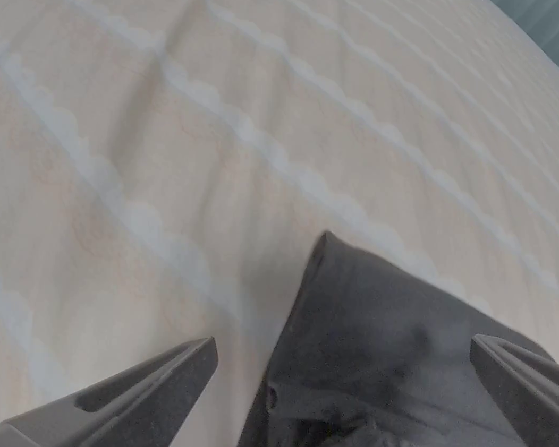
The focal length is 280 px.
Prompt: Guess how far pixel (218, 170) is from the lens.
Response: roughly 0.145 metres

Prompt: Camera-to-pixel (143, 131) range?
Response: roughly 0.142 metres

Prompt: In this picture, how far from the camera is pixel (379, 344)?
Response: roughly 0.123 metres

Prompt: Is pixel (387, 28) set back farther from the camera than pixel (281, 19)? (Y/N)
Response: Y

